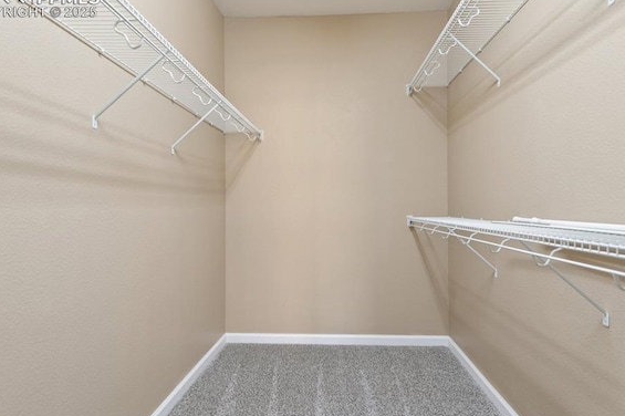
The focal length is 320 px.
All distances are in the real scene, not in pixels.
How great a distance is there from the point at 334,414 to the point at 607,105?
1617mm

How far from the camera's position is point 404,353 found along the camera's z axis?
2.17 m

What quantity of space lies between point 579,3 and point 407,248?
63.8 inches

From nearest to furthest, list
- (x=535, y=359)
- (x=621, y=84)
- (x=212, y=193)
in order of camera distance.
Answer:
(x=621, y=84) → (x=535, y=359) → (x=212, y=193)

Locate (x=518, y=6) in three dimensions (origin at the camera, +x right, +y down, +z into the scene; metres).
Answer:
(0.88, -0.86, 1.37)

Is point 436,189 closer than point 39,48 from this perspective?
No

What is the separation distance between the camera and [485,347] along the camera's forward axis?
5.67 feet

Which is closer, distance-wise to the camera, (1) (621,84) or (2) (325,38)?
(1) (621,84)

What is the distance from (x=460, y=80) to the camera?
2.10 meters

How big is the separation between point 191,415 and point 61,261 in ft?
3.42

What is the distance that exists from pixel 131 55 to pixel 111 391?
1.24 meters

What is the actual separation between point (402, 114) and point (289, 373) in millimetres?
1925

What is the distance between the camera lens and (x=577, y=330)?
1.04m

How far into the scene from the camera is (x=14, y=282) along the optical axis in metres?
0.80

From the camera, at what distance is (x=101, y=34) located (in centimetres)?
107

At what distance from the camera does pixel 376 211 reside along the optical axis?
7.72ft

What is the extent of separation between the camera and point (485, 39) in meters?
1.65

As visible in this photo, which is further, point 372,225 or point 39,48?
point 372,225

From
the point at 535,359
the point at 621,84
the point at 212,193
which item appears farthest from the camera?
the point at 212,193

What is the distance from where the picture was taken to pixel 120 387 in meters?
1.20

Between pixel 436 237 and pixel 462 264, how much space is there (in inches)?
12.6

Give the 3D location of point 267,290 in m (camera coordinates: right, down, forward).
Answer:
(-0.34, 0.63, 2.39)

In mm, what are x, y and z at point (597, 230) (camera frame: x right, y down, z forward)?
(704, 57, 773)
